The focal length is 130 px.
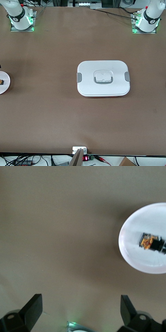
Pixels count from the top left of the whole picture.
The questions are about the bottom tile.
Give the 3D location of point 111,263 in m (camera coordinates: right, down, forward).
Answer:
(0.087, 0.043, 0.406)

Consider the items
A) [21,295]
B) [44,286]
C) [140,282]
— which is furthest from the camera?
[21,295]

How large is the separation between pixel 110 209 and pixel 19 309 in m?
0.651

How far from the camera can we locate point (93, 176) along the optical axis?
32.4 cm

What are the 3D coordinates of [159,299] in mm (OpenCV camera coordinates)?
(242, 161, 404)

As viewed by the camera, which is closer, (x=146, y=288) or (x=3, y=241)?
(x=146, y=288)

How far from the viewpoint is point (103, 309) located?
1.629 ft

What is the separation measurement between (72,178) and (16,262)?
0.386 meters

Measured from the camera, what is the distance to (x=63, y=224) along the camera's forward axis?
1.330 ft

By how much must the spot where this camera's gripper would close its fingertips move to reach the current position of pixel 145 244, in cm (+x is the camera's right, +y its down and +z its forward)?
(15.5, -7.0, 15.8)

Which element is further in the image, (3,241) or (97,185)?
(3,241)

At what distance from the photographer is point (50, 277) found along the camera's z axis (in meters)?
0.516

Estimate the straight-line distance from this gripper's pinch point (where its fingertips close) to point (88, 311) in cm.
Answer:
41.0

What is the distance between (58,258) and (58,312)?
278 mm

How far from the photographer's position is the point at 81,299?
0.511 m

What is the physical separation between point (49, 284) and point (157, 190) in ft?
1.543

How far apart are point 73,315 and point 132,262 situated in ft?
1.183

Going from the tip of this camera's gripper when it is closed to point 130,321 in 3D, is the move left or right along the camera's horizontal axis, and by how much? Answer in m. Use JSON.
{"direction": "right", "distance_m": 0.038}

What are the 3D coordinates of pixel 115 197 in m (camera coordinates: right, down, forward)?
(0.080, -0.128, 0.327)

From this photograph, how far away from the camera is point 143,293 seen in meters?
0.413

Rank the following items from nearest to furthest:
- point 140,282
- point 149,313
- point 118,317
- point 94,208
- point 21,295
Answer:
point 94,208, point 140,282, point 149,313, point 118,317, point 21,295

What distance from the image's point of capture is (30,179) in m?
0.381

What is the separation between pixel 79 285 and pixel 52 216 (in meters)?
0.256

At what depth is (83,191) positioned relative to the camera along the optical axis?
1.136 ft

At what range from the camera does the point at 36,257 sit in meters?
0.496

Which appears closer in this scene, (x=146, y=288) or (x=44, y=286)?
(x=146, y=288)

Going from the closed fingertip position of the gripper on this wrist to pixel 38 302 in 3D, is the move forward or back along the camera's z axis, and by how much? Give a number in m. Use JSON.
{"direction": "back", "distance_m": 0.020}
